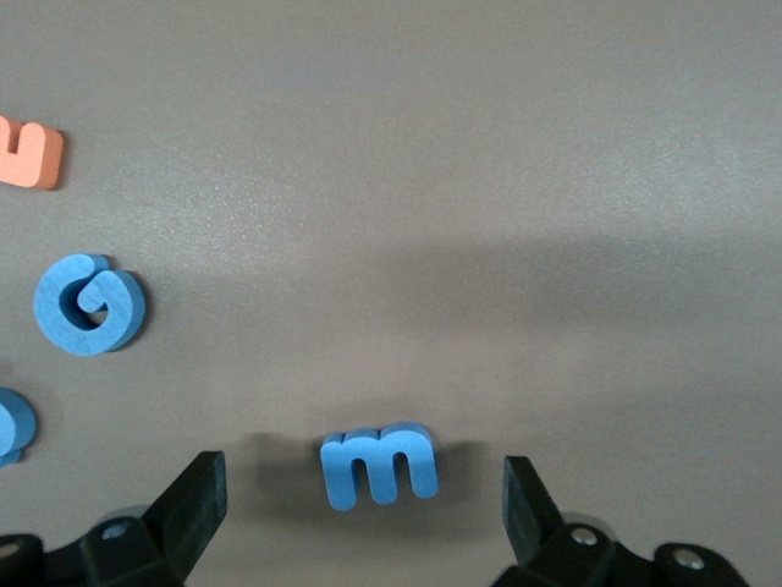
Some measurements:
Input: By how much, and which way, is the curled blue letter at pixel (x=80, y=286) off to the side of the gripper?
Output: Roughly 9.2 cm left.
